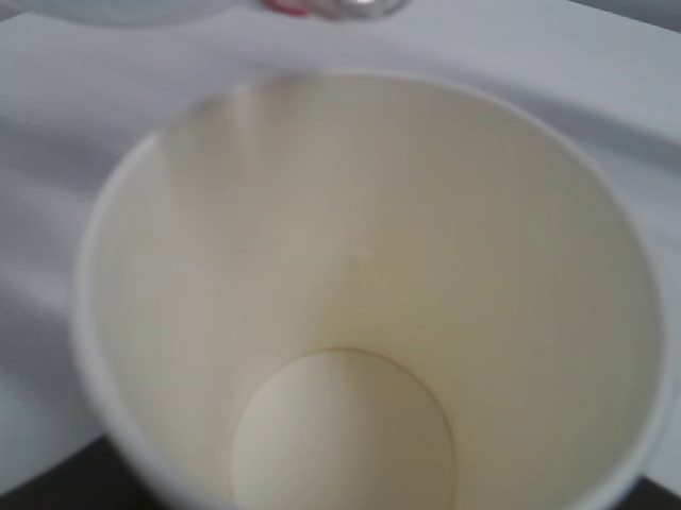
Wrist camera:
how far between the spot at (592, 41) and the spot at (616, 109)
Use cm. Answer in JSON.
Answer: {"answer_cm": 13.6}
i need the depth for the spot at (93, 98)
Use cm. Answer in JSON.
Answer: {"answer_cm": 33.7}
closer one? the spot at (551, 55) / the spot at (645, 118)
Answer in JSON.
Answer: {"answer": "spot at (645, 118)"}
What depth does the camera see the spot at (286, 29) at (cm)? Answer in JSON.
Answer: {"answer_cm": 45.1}
